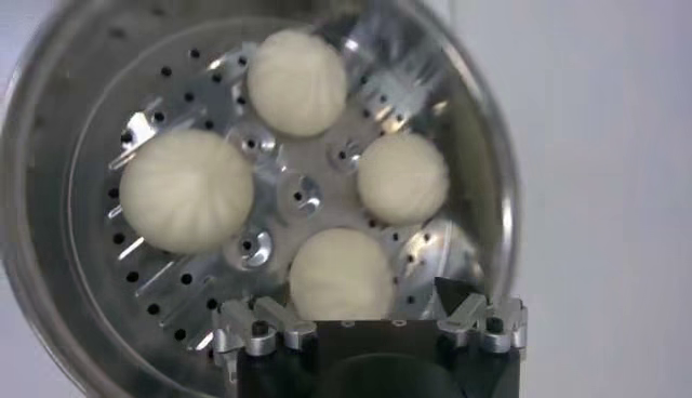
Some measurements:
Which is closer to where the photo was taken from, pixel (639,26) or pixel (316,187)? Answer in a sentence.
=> Of pixel (639,26) and pixel (316,187), the lower depth value goes to pixel (316,187).
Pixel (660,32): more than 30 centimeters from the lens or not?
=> Yes
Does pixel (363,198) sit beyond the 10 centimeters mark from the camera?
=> Yes
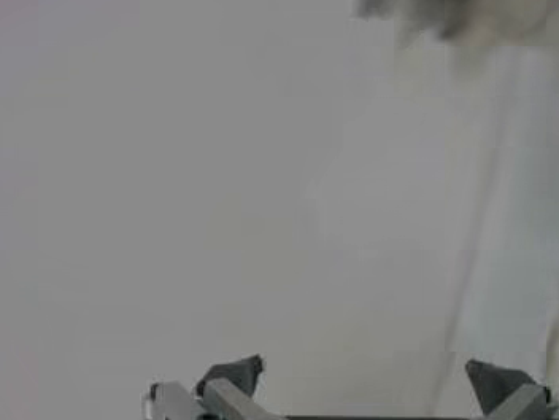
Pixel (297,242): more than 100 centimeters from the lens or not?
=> No
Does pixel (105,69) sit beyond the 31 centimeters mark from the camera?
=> Yes
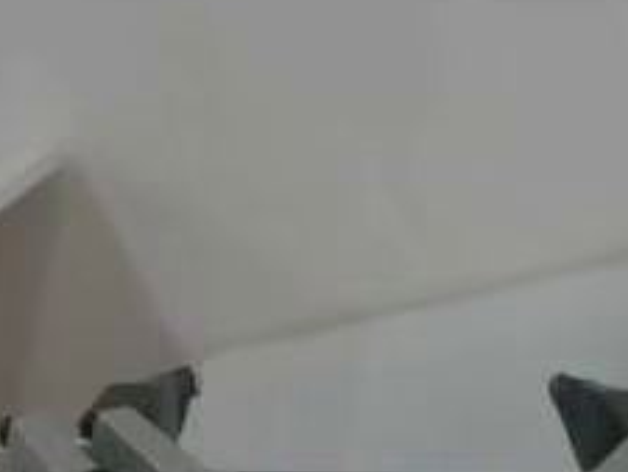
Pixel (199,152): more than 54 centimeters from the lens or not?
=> Yes
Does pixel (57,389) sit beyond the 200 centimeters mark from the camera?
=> No
